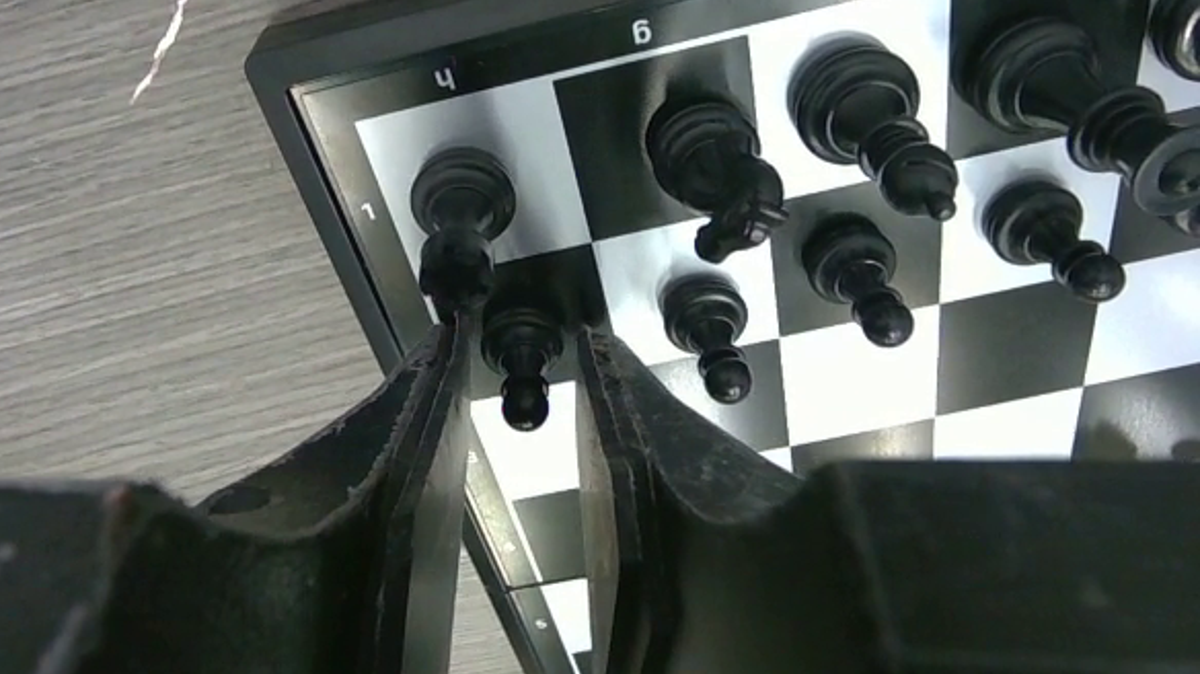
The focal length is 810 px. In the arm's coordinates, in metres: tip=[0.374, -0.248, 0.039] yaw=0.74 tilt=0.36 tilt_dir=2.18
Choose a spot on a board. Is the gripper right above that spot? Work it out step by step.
Board: at (1009, 370)
Spot straight below the gripper: (526, 345)
Gap right in the picture ≈ 0.101 m
Gap up in the picture ≈ -0.015 m
Picture right, in the arm's axes = (cos(yaw), sin(yaw)) = (cos(0.74), sin(0.74)) = (0.738, 0.674)
Picture up, in the arm's axes = (-sin(yaw), cos(yaw)) = (-0.674, 0.738)
Move = gap right · picture right + gap up · picture up = 0.101 · (0.738, 0.674) + (-0.015) · (-0.674, 0.738) = (0.085, 0.057) m
New position = tip + move = (0.374, -0.248) + (0.085, 0.057) = (0.459, -0.191) m
Length of the move = √(0.085² + 0.057²) = 0.102 m
Lined up (within 0.02 m)? 0.102 ≥ 0.02, so no
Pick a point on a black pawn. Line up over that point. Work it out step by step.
Black pawn: at (851, 261)
Spot straight below the gripper: (526, 345)
Gap right in the picture ≈ 0.057 m
Gap up in the picture ≈ 0.018 m
Picture right, in the arm's axes = (cos(yaw), sin(yaw)) = (cos(0.74), sin(0.74)) = (0.738, 0.674)
Picture up, in the arm's axes = (-sin(yaw), cos(yaw)) = (-0.674, 0.738)
Move = gap right · picture right + gap up · picture up = 0.057 · (0.738, 0.674) + 0.018 · (-0.674, 0.738) = (0.030, 0.052) m
New position = tip + move = (0.374, -0.248) + (0.030, 0.052) = (0.404, -0.196) m
Length of the move = √(0.030² + 0.052²) = 0.060 m
Lined up before moving (within 0.02 m)? 0.060 ≥ 0.02, so no
